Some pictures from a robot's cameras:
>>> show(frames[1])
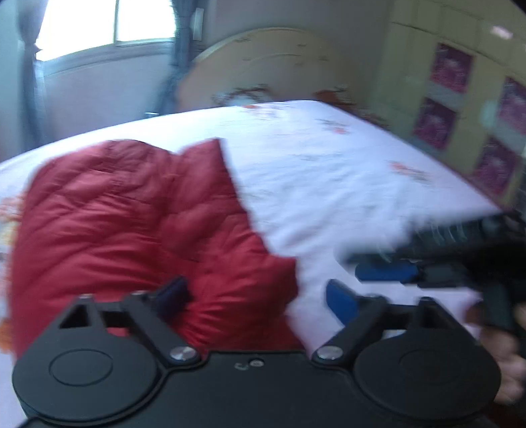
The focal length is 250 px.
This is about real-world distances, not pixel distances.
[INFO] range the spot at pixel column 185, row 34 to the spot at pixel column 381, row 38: 1.893 m
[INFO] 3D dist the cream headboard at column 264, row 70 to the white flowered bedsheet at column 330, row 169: 1.317 m
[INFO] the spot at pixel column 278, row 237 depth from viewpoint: 0.315 m
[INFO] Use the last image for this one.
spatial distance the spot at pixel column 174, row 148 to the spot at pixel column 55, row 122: 1.180 m
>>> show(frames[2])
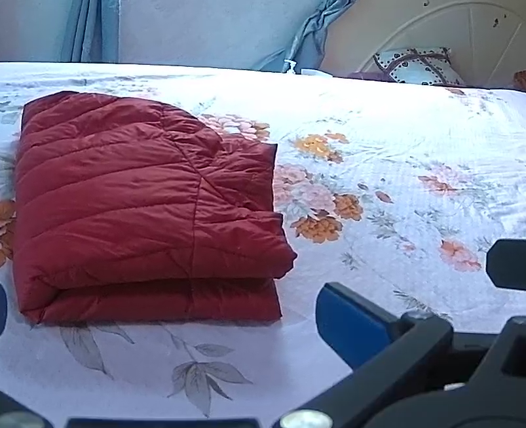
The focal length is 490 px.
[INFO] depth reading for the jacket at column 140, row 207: 0.371 m
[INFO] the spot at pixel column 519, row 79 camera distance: 2.137 m
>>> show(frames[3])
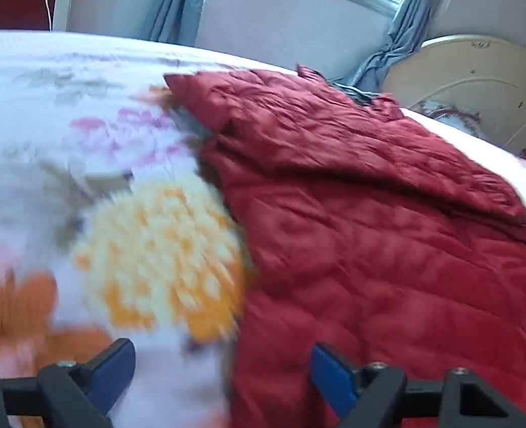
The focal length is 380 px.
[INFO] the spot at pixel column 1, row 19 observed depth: 1.024 m
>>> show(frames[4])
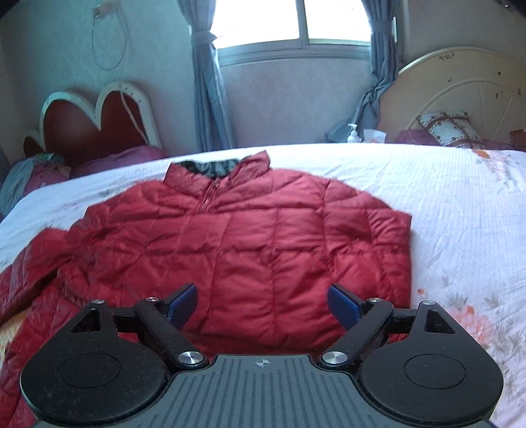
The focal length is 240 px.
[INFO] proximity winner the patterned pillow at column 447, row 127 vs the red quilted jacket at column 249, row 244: the red quilted jacket
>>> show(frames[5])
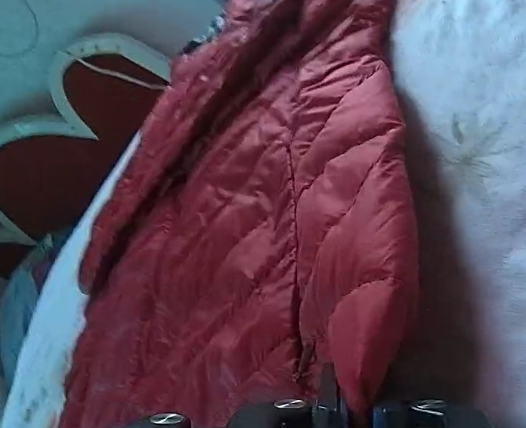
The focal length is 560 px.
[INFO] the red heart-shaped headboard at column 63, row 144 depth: 1.972 m
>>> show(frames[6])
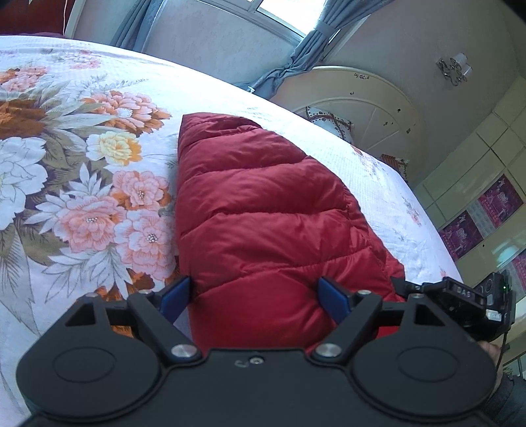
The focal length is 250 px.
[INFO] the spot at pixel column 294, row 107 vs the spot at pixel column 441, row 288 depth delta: 1.197 m
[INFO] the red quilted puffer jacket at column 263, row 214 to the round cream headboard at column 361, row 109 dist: 1.636 m
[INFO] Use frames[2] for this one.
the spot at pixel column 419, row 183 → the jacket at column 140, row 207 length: 0.437 m
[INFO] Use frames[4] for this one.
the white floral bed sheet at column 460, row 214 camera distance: 0.273 m
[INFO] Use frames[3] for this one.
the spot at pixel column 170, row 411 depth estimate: 0.143 m
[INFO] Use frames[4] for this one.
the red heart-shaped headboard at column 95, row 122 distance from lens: 1.179 m
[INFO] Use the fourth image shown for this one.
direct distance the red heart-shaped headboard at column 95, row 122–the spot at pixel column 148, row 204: 1.383 m
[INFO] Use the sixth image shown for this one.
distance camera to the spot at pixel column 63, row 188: 0.162 m
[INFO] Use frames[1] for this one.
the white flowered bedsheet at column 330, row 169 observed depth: 0.484 m
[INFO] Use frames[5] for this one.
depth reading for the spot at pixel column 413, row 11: 0.348 m
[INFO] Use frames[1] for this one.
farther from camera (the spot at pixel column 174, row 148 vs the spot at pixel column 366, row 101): the spot at pixel column 366, row 101
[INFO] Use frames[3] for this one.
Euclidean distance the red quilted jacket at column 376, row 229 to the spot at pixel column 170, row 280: 0.163 m
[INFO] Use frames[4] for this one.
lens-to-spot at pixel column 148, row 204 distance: 0.338 m
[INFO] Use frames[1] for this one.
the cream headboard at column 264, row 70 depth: 1.475 m
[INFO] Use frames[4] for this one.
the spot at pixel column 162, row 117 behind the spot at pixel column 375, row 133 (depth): 0.220 m
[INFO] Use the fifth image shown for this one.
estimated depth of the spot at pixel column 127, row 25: 1.693 m
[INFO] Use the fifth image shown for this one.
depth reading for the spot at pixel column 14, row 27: 1.693 m
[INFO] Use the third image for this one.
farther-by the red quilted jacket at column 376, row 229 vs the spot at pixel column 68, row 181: 0.054 m
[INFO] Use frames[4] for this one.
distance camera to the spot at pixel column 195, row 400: 0.043 m
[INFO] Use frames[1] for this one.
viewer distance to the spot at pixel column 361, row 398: 0.043 m
